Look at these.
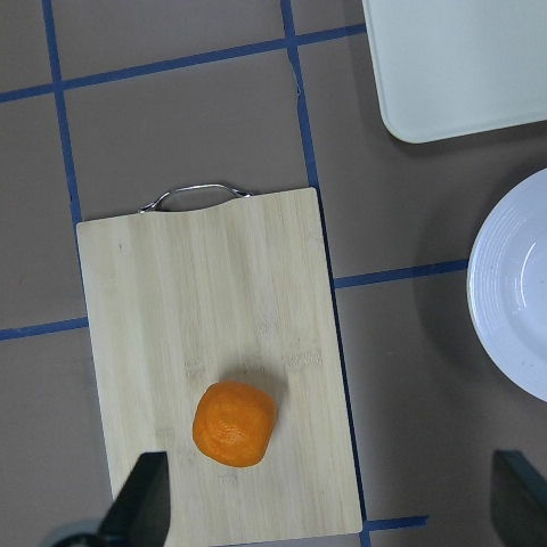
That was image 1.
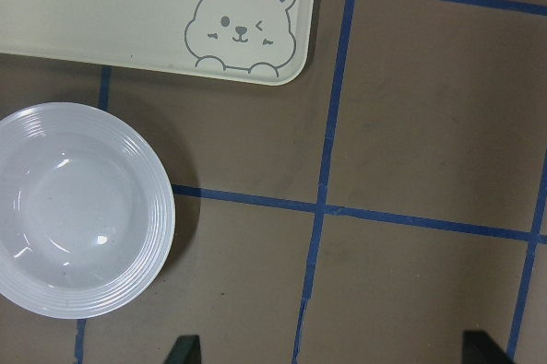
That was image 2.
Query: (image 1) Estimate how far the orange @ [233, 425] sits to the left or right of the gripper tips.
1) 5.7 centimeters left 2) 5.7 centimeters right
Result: 1
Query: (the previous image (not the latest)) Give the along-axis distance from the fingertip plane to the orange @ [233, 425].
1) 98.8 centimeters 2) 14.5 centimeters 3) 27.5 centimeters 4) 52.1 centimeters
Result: 3
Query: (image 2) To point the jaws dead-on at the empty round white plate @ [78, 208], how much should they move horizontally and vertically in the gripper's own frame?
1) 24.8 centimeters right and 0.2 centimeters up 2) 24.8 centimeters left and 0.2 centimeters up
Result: 2
